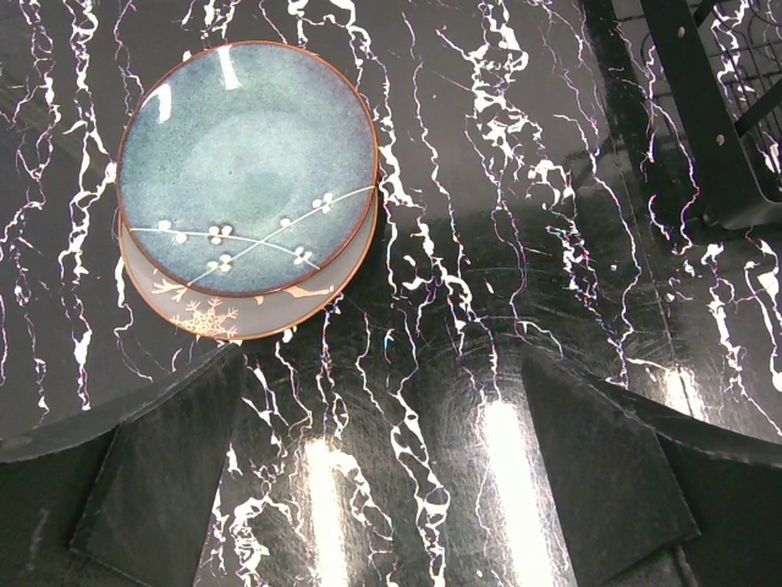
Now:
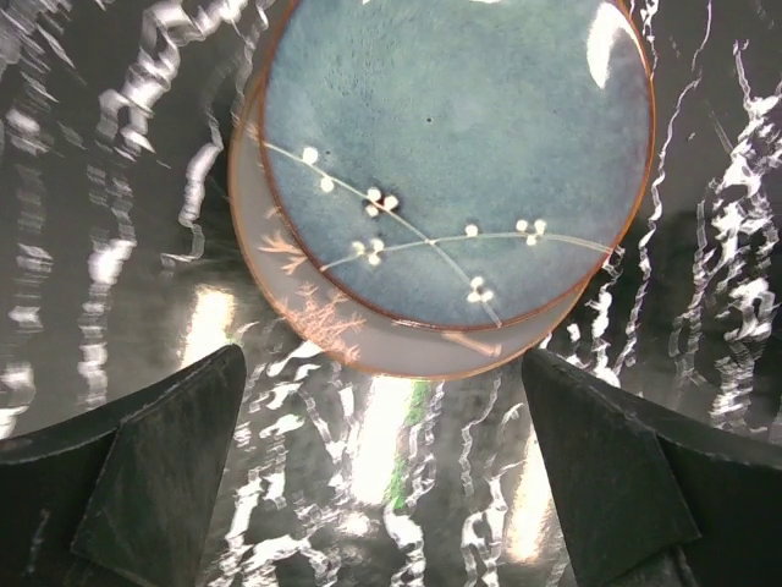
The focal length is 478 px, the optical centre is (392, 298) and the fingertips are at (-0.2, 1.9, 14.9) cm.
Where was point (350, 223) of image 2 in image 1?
[203, 253]
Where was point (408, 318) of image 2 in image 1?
[257, 292]
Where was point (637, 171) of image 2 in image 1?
[367, 132]
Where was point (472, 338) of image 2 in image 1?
[308, 287]
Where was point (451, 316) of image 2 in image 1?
[284, 278]
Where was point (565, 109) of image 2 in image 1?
[311, 123]
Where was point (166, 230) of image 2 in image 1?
[110, 315]
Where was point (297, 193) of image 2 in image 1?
[161, 249]
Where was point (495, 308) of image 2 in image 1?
[313, 260]
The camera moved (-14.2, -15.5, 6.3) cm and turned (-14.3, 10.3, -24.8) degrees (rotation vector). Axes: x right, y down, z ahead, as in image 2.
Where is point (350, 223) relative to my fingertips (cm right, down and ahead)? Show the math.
Same point in image 1: (203, 253)
Lens distortion: small
Without the rotation = (203, 253) rotated by (14.3, -10.3, 24.8) degrees = (149, 8)
Parallax in y = 8 - 223 = -215 px
Pixels from centre = 8 - 298 = -290 px
Depth = (focal length * move down - pixels from centre * move ahead) / parallax = (478 * (-15.5) - (-290) * 6.3) / (-215) = (-7409 - (-1827)) / (-215) = -5582 / (-215) = 26.0 cm
Right of the camera = (x - centre x) * depth / focal length = (350 - 392) * 26.0 / 478 = -2.3 cm
Down from the camera = (y - centre y) * depth / focal length = (223 - 298) * 26.0 / 478 = -4.1 cm
Offset = (right, down, depth) - fingertips = (-2.3, -4.1, 26.0) - (-0.2, 1.9, 14.9) = (-2.1, -6.0, 11.1) cm
Would closing now pinch that exact spot? no
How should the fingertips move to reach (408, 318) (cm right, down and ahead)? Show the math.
Same point in image 1: (257, 292)
Lens distortion: small
Without the rotation = (257, 292) rotated by (14.3, -10.3, 24.8) degrees = (195, 84)
Parallax in y = 84 - 318 = -234 px
Pixels from centre = 84 - 298 = -214 px
Depth = (focal length * move down - pixels from centre * move ahead) / parallax = (478 * (-15.5) - (-214) * 6.3) / (-234) = (-7409 - (-1348.2)) / (-234) = -6060.8 / (-234) = 25.9 cm
Right of the camera = (x - centre x) * depth / focal length = (408 - 392) * 25.9 / 478 = 0.9 cm
Down from the camera = (y - centre y) * depth / focal length = (318 - 298) * 25.9 / 478 = 1.1 cm
Offset = (right, down, depth) - fingertips = (0.9, 1.1, 25.9) - (-0.2, 1.9, 14.9) = (1.1, -0.8, 11.0) cm
Would closing now pinch that exact spot? no
